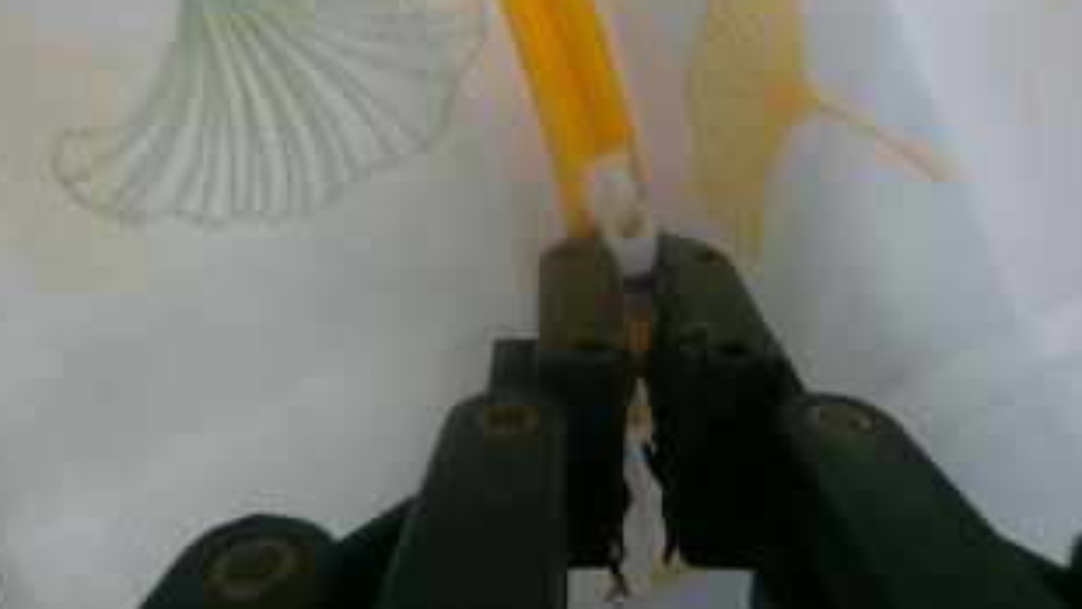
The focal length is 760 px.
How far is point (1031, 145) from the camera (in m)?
0.145
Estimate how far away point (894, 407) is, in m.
0.142
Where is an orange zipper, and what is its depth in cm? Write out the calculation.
Pixel: (541, 5)
Edge pixels: (515, 39), (592, 14)
Size in pixels = √((592 − 515)² + (39 − 14)²) = 81 px
True size ≈ 1.1 cm
Distance from the camera = focal length × true size ÷ size in pixels = 760 × 1.1 ÷ 81 = 10.3 cm
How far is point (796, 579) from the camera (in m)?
0.070
